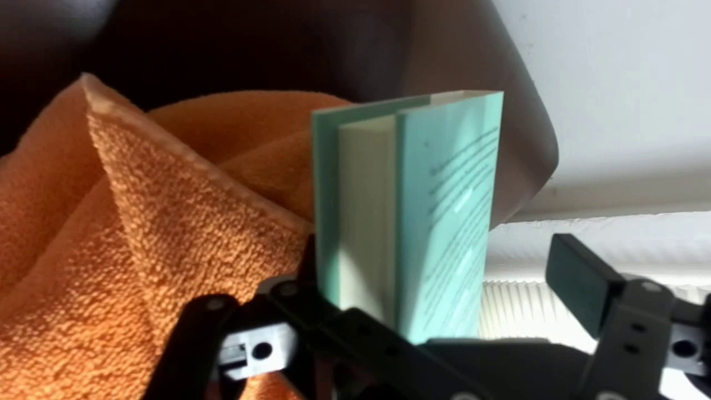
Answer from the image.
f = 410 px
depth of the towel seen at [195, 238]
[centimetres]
It's roughly 13.7 centimetres from the lens.
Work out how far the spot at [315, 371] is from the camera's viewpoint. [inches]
It's roughly 3.8 inches from the lens.
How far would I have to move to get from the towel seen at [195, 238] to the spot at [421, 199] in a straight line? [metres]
Somewhere around 0.077 metres.
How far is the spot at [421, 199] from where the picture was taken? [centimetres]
I'd say 12.9 centimetres.
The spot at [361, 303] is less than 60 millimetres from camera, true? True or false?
False
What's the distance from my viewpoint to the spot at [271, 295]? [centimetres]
I'd estimate 11.2 centimetres.
